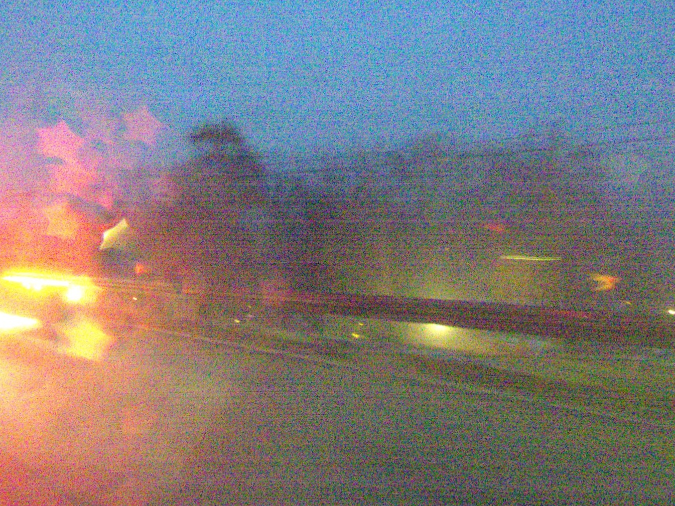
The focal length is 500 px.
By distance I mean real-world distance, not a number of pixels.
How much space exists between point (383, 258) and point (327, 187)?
12454mm

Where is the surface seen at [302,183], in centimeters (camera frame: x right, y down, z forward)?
(-434, -821, 6036)

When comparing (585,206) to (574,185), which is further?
(574,185)

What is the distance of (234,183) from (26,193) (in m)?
13.3

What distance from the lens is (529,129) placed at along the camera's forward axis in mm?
47808

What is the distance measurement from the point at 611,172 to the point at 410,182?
764 inches

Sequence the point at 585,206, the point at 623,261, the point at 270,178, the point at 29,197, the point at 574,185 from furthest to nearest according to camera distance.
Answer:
the point at 574,185 > the point at 585,206 > the point at 623,261 > the point at 270,178 > the point at 29,197

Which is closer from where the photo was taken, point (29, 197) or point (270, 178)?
point (29, 197)

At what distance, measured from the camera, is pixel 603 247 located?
46.2 meters

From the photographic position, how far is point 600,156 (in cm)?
5034

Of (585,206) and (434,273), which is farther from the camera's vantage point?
(434,273)

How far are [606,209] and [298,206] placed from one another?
31.8 meters

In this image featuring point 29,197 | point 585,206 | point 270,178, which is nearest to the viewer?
point 29,197

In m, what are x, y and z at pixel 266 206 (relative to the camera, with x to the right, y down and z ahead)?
(-4.69, -2.93, 32.48)

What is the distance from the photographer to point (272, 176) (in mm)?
33410

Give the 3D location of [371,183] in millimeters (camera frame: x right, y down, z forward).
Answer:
(3184, -6587, 48966)

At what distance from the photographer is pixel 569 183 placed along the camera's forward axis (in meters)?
53.0

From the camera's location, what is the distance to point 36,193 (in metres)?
23.1

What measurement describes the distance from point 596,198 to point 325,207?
27.1 m

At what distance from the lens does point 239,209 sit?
31864mm

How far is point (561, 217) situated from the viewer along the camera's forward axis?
47810 millimetres

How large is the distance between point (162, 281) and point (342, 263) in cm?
3660

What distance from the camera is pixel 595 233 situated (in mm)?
47521
